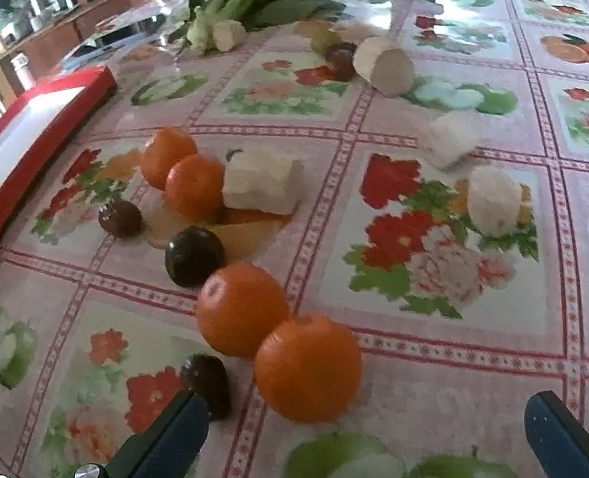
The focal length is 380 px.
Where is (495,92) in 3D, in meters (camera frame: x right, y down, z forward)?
(0.137, -0.110, 0.228)

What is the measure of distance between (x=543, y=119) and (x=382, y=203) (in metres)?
0.134

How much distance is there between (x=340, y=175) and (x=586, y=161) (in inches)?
5.78

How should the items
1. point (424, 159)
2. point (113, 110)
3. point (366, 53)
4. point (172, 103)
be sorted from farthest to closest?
point (113, 110) → point (172, 103) → point (366, 53) → point (424, 159)

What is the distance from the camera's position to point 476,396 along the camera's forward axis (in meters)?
0.118

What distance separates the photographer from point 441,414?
4.63 inches

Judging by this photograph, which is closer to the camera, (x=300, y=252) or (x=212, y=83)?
(x=300, y=252)

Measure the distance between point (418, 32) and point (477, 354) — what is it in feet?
1.010

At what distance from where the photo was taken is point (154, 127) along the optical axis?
274 millimetres

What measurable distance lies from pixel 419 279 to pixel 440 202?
47 millimetres

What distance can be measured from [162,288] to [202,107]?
0.514 ft

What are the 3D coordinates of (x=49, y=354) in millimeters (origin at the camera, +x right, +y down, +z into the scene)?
(-139, 57, 170)

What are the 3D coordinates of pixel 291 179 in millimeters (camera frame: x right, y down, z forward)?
(-2, -28, 178)

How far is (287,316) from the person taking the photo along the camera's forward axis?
141 millimetres

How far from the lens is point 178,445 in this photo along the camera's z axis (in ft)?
0.287

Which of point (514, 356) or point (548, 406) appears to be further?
point (514, 356)

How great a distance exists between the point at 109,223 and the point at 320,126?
139mm

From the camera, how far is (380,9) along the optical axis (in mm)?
360

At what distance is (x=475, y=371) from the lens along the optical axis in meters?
0.124

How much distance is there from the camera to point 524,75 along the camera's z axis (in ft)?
0.774

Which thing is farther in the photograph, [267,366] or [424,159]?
[424,159]

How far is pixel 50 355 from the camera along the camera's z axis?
0.556 feet

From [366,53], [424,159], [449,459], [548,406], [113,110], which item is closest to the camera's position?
[548,406]
